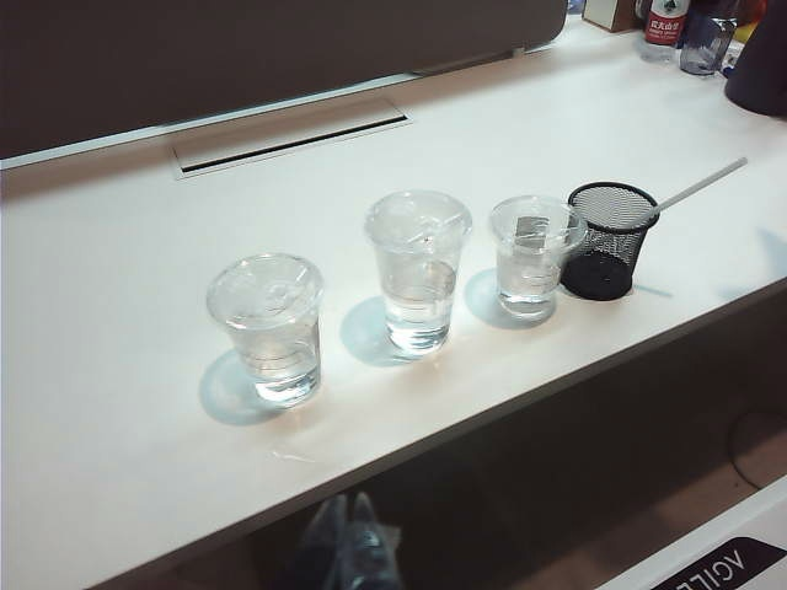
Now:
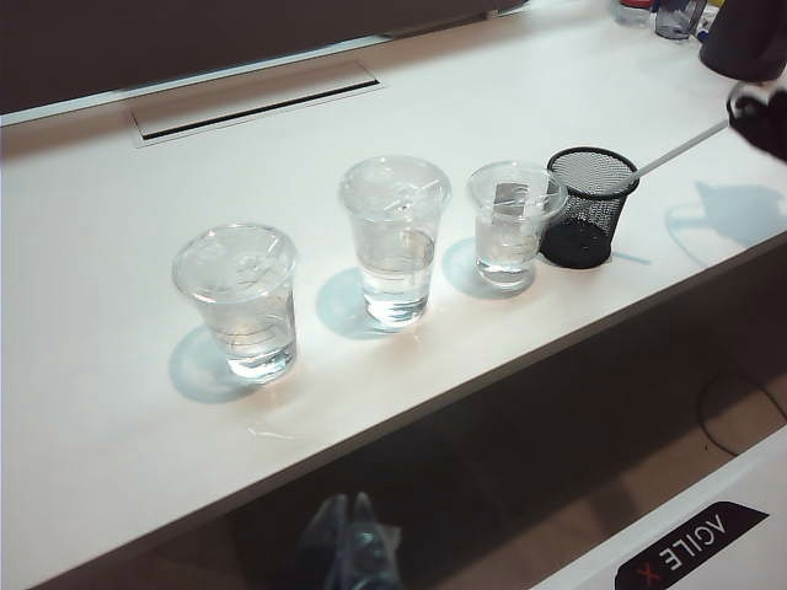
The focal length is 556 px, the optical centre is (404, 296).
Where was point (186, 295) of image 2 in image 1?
[218, 321]
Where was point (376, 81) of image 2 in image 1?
[404, 117]
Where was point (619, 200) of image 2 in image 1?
[639, 234]
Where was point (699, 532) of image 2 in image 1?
[717, 568]
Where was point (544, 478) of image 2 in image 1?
[568, 512]
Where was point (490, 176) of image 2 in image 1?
[511, 210]
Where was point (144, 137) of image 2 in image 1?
[183, 169]
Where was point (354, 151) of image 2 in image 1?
[381, 184]
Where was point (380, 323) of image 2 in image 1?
[402, 351]
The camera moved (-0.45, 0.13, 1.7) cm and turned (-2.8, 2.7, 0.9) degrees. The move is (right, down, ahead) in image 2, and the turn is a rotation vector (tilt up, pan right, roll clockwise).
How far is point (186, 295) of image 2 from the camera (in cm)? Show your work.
Match in image 1: (218, 321)
Lens distortion: small
Without the rotation = (218, 321) rotated by (2.8, -2.7, -0.9) degrees = (189, 297)
Shift in x = 189 - 186 = 3 px, too small to triangulate
Estimated depth: about 42.2 cm
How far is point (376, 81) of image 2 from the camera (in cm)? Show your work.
Match in image 1: (404, 117)
Lens distortion: small
Without the rotation = (404, 117) rotated by (2.8, -2.7, -0.9) degrees = (374, 86)
Shift in y = 86 - 81 = 5 px, too small to triangulate
Estimated depth: about 92.9 cm
